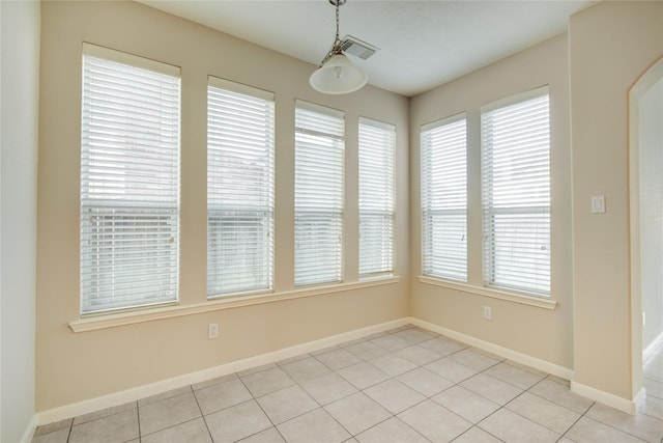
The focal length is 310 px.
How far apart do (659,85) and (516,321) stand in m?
2.80

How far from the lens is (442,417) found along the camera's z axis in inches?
85.1

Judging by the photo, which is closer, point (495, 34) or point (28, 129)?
point (28, 129)

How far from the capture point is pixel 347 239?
3545 millimetres

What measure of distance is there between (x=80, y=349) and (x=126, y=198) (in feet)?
3.58

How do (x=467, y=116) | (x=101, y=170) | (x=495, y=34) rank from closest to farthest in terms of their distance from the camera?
(x=101, y=170)
(x=495, y=34)
(x=467, y=116)

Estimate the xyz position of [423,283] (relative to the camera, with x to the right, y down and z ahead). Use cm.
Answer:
(117, 79, 397)

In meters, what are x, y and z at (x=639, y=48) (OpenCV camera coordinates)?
(2.09, -1.18, 2.12)

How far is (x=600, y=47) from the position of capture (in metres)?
2.31

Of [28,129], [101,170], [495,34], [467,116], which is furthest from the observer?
[467,116]

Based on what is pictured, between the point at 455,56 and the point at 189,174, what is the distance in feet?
9.02

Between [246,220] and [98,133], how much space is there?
4.12 ft

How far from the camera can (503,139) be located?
314cm

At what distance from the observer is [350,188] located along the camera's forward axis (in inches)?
140

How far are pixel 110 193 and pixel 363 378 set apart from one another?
249 cm

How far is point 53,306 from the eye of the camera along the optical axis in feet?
6.89

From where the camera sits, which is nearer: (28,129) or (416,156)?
(28,129)

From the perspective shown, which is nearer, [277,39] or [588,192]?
[588,192]

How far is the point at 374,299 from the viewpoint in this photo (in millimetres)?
3791

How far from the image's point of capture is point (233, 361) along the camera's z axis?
279cm

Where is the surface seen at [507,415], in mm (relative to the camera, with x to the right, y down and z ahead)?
(1222, 1348, 2176)

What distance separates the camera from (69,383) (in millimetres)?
2145

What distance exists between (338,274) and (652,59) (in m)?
3.01
